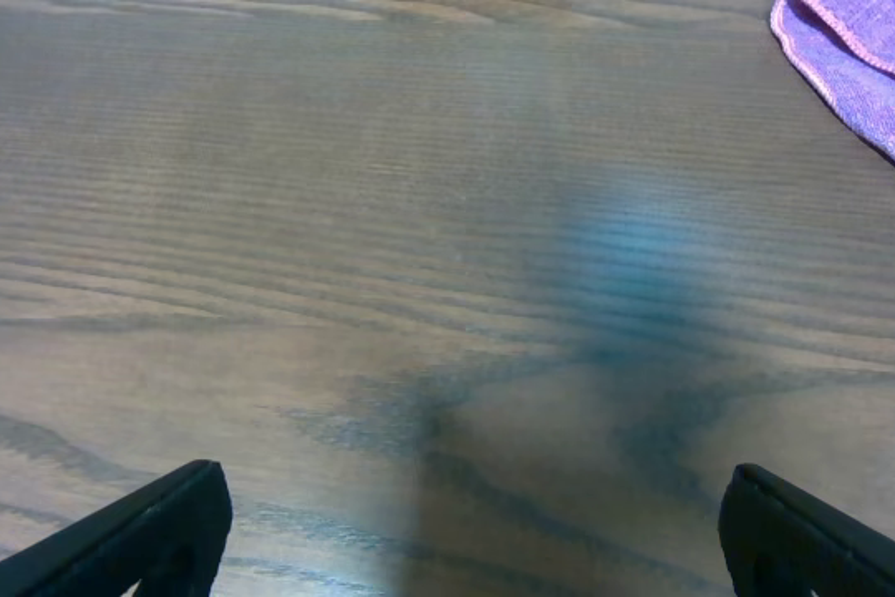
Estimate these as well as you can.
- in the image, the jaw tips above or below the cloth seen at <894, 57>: Below.
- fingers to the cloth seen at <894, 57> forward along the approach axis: 19.9 cm.
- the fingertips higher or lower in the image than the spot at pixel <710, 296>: Lower.
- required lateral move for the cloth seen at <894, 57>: Right.
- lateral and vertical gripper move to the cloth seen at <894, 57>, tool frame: Right 19.6 cm, up 6.4 cm.
